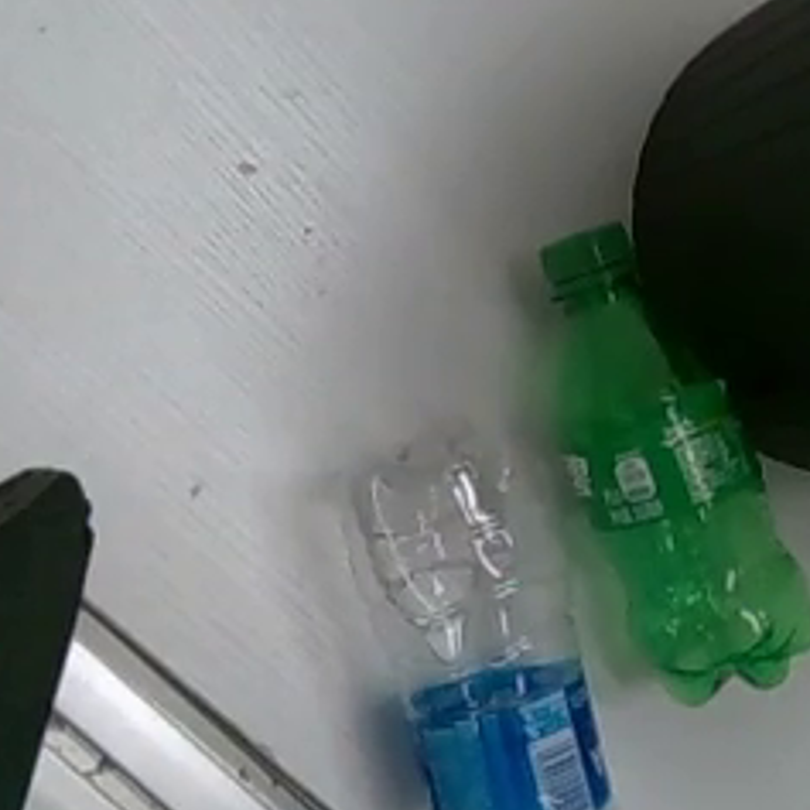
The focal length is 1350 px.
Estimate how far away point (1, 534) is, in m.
0.127
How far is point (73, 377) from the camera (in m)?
0.407
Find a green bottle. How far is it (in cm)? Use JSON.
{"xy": [664, 469], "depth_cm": 41.9}
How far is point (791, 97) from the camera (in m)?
0.391
